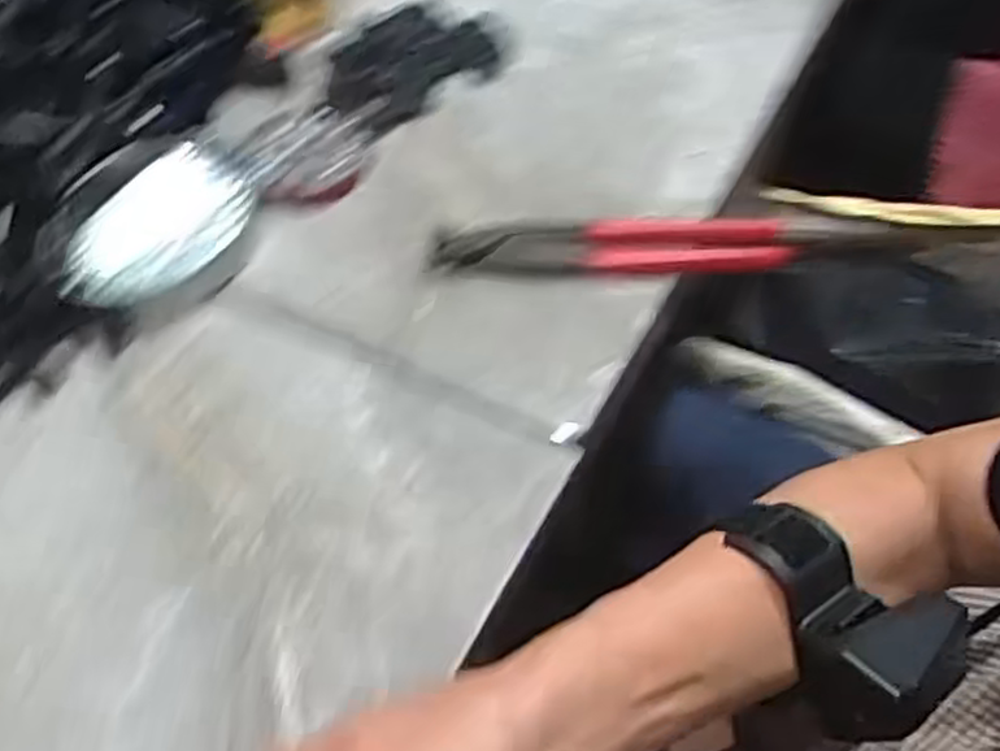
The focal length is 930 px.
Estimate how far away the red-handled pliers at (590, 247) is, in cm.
53.8
